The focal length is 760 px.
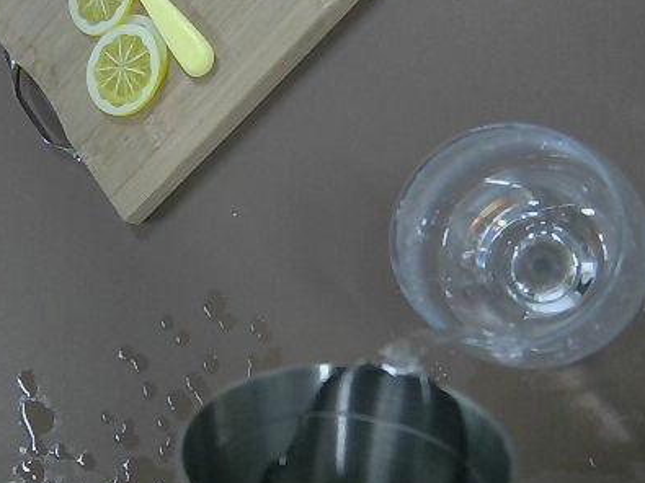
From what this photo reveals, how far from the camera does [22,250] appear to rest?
53.0 cm

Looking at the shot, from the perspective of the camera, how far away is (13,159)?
54.1 cm

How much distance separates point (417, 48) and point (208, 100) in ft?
0.418

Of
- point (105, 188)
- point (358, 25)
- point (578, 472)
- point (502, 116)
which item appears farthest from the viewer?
point (105, 188)

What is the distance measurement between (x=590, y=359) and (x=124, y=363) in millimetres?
282

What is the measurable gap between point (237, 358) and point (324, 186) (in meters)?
0.116

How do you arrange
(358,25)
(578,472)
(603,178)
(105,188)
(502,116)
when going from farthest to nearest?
1. (105,188)
2. (358,25)
3. (502,116)
4. (578,472)
5. (603,178)

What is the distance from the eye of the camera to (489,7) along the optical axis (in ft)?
1.379

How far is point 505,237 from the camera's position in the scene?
0.788 feet

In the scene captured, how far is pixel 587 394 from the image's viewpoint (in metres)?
0.380

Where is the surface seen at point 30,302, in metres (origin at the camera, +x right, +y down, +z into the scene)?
(-0.206, 0.043, 0.522)

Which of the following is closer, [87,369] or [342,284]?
[342,284]

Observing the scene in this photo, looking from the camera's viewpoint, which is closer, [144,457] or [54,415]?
[144,457]

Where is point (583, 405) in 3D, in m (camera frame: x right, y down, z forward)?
(0.128, 0.081, 0.380)

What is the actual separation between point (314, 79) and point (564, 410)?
0.231 m

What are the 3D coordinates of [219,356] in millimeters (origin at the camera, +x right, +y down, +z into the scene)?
(-63, 71, 461)

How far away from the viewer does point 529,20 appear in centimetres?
41.1

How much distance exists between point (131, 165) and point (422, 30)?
0.195 meters

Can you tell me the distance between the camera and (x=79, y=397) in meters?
0.497

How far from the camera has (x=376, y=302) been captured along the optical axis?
0.426 metres

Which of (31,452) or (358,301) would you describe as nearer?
(358,301)

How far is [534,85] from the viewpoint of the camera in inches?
16.00

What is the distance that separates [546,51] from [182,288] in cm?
25.1
